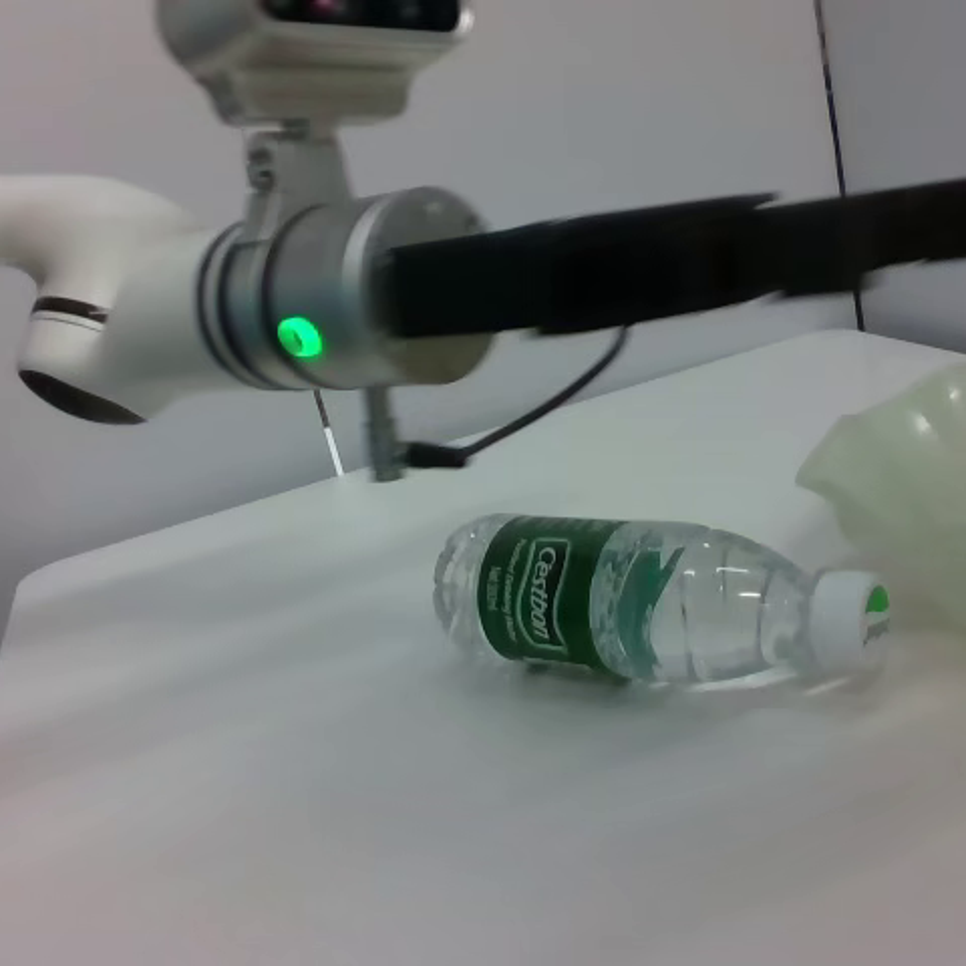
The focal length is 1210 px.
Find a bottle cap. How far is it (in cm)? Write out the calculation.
Position in the image: (850, 622)
Endpoints: (848, 572), (848, 675)
Apparent span = 675 − 572 = 103 px
Physical span ≈ 3.4 cm
Distance = focal length × physical span ÷ apparent span = 1210 × 3.4 ÷ 103 = 39.9 cm
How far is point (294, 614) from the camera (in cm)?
61.7
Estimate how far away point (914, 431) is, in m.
0.531
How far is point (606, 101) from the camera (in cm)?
83.5
